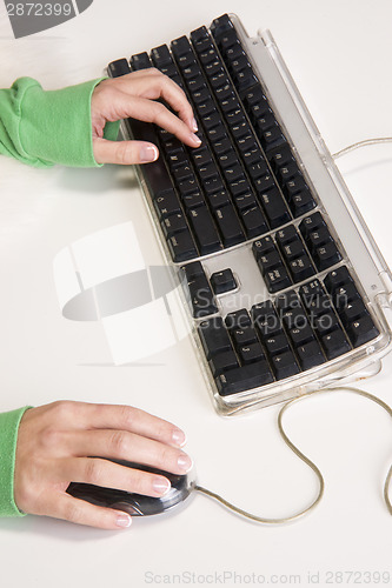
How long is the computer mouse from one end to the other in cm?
about 10.0 centimeters
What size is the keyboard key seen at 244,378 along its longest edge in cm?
about 4.6 centimeters
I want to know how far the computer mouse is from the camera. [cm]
about 89.8 centimeters
